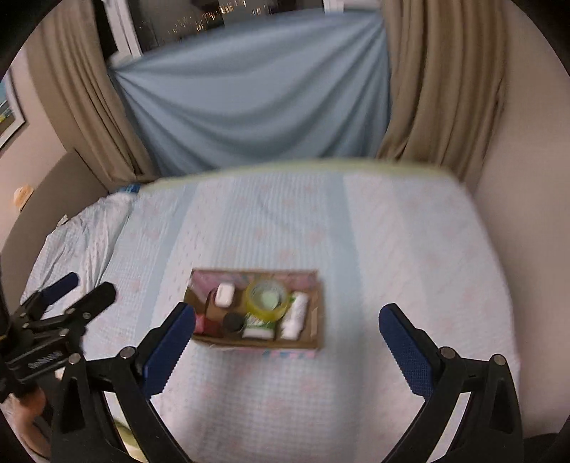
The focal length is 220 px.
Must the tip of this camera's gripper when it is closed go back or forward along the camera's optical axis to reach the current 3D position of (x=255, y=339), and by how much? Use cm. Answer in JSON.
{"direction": "forward", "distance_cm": 31.0}

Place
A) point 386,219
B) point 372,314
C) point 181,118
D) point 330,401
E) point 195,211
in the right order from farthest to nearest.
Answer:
point 181,118
point 195,211
point 386,219
point 372,314
point 330,401

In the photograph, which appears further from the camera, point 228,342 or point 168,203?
point 168,203

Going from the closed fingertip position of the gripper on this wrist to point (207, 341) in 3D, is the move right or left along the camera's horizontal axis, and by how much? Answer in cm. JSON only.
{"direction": "left", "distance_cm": 17.7}

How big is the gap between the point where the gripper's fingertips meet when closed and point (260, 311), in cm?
34.1

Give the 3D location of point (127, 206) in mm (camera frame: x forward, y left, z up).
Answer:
(821, 741, 171)

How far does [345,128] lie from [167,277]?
0.93 metres

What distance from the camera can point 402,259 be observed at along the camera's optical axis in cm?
52.5

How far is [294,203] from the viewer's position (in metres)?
0.69

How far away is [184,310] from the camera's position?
9.3 cm

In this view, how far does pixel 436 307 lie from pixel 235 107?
1.04 metres

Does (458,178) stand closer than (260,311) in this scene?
No

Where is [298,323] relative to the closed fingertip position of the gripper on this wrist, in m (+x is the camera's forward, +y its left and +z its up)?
(0.321, -0.024, -0.137)

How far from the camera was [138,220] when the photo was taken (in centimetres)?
78.1

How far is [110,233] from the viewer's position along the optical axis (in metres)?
0.72

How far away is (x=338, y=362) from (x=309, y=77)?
37.95 inches

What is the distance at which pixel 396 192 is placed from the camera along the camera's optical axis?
0.65m

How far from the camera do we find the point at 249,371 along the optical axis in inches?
17.11

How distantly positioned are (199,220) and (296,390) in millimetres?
597

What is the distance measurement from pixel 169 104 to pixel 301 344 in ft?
3.66

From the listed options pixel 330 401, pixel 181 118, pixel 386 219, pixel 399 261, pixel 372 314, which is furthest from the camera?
pixel 181 118

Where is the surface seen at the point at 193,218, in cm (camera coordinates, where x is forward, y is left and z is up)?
(72.2, 32.6, 8.5)

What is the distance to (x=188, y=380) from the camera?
42.7 centimetres

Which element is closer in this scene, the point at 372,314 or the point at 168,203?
the point at 372,314

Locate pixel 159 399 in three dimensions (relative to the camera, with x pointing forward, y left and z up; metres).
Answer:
(0.394, 0.334, -0.415)

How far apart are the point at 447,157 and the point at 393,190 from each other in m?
0.41

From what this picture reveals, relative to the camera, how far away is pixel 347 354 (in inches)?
16.89
